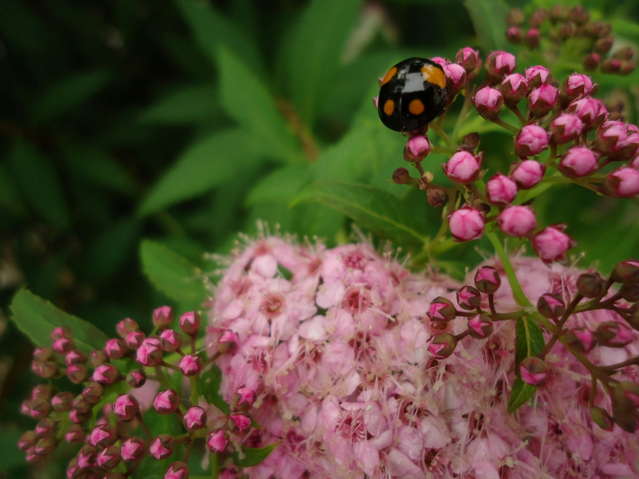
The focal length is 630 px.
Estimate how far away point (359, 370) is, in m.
0.050
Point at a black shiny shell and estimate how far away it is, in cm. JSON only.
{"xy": [412, 94], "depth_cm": 4.7}
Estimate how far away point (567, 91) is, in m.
0.046
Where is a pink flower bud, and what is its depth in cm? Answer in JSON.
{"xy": [552, 243], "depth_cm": 4.2}
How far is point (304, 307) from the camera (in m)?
0.053
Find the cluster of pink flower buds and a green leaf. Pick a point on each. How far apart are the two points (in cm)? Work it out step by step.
Cluster of pink flower buds: at (567, 29), depth ~ 6.2 cm
Green leaf: at (368, 209), depth ~ 5.1 cm
Difference in the image plane ~ 2.7 cm
Depth difference = 6.2 - 5.1 = 1.1 cm
Distance = sqrt(difference in the image plane**2 + depth difference**2) = sqrt(2.7**2 + 1.1**2) = 2.9 cm
